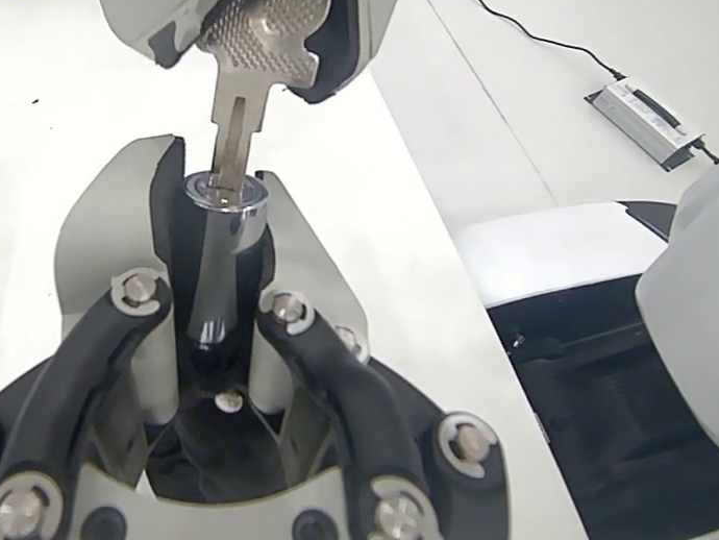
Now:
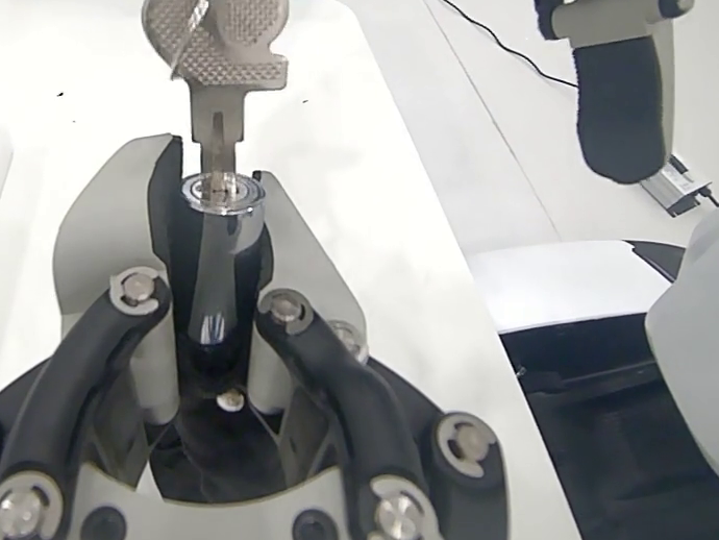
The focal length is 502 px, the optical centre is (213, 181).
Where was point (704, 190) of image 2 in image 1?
[698, 142]
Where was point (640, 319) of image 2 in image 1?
[633, 284]
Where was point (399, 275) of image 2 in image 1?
[386, 262]
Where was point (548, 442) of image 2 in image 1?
[550, 408]
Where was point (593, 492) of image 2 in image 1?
[596, 454]
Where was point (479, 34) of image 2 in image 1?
out of view
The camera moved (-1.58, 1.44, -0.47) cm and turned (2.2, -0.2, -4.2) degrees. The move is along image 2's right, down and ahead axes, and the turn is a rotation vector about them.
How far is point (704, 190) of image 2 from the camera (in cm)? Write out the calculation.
In image 1: (698, 142)
Lens distortion: too large to triangulate
Depth ≈ 126.0 cm
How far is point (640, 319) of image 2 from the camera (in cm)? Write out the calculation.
In image 1: (633, 284)
Lens distortion: too large to triangulate
Depth ≈ 67.8 cm
